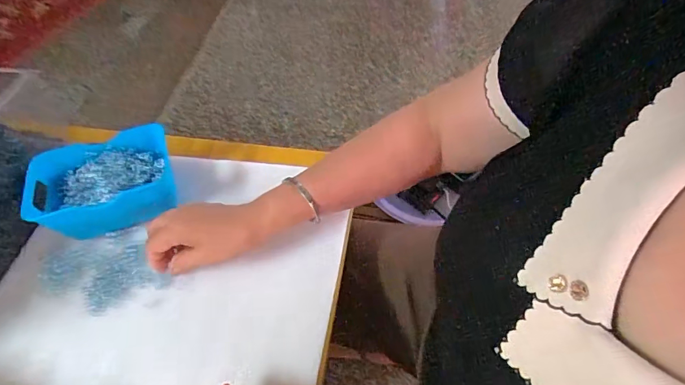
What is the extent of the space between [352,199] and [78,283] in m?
0.32

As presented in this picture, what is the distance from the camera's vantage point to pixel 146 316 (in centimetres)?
42.2

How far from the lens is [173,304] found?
43.0 centimetres

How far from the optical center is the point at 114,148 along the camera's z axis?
0.48 metres

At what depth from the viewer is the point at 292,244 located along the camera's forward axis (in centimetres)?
44.3

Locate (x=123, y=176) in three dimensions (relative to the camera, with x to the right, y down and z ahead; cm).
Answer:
(-25.4, -1.8, 46.6)

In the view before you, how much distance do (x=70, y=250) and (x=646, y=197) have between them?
1.762 feet

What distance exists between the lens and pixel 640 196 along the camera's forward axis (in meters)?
0.17

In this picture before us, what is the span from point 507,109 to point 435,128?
100 millimetres

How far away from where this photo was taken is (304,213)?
432 mm

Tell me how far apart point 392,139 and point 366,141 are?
2.7 cm

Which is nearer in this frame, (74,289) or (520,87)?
(520,87)

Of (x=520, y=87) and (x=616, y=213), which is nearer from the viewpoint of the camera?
(x=616, y=213)

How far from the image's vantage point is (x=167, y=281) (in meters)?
0.44

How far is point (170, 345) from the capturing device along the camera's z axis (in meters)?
0.41

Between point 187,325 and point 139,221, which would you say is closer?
point 187,325

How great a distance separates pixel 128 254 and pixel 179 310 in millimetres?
96

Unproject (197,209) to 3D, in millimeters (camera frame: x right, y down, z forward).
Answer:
(-153, 18, 423)

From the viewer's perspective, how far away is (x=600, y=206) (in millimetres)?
190

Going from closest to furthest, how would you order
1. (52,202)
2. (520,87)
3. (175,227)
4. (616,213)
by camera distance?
(616,213)
(520,87)
(175,227)
(52,202)

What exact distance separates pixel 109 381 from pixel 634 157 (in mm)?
459

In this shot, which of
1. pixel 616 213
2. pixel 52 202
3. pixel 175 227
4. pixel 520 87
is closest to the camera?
pixel 616 213

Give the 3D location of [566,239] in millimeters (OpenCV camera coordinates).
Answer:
(114, 24, 203)
